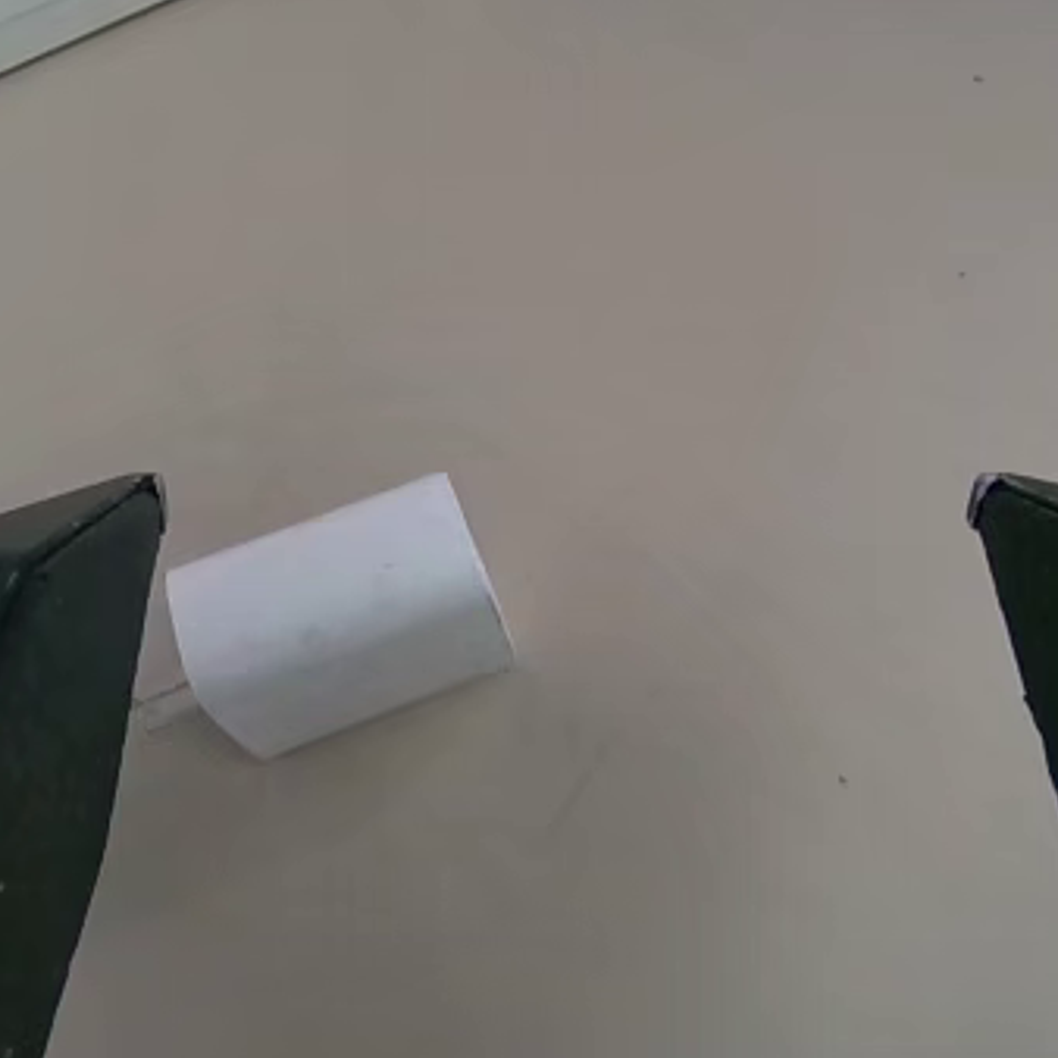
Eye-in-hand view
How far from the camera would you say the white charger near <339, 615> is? The white charger near <339, 615> sits about 18.5 cm away.
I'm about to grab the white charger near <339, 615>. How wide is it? roughly 4.6 cm
